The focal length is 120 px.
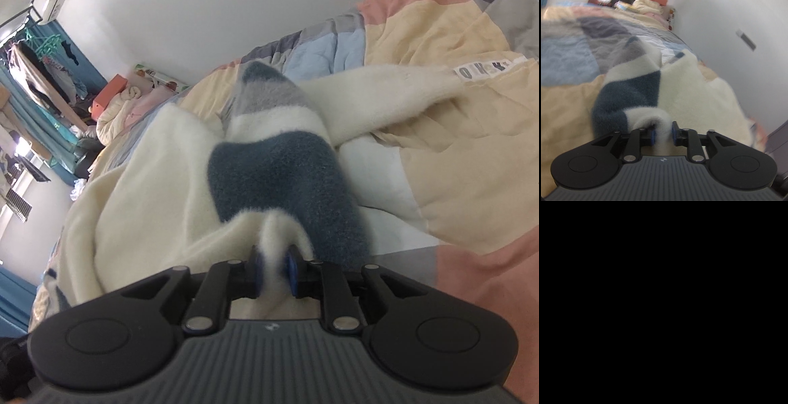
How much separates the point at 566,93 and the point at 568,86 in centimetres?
2.4

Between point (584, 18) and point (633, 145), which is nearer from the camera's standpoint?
point (633, 145)

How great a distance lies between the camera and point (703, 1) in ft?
4.462

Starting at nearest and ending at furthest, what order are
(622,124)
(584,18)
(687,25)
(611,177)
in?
1. (611,177)
2. (622,124)
3. (584,18)
4. (687,25)

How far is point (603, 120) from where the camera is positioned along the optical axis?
0.111 metres

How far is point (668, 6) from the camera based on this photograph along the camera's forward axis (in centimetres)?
171.2

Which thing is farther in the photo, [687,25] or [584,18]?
[687,25]

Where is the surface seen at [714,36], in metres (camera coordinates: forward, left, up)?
(1.496, -0.767, 0.933)

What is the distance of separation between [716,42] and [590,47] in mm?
1755

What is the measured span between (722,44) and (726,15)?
51.6 cm

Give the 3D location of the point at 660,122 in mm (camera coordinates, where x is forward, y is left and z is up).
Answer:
(121, 5, -28)

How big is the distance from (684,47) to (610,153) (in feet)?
2.657

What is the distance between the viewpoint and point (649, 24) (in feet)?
2.238

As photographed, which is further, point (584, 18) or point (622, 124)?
point (584, 18)

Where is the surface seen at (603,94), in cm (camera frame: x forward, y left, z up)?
(12.8, 7.6, 0.3)

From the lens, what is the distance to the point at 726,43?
4.658 ft

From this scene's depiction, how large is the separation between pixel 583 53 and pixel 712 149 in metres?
0.324

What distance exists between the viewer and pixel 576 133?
0.120 m

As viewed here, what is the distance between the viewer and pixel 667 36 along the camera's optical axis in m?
0.711

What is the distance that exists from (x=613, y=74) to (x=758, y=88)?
73.57 inches

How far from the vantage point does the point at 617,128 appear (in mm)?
112

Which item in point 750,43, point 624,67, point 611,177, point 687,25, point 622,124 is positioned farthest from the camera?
point 687,25

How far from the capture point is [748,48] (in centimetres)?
124.4
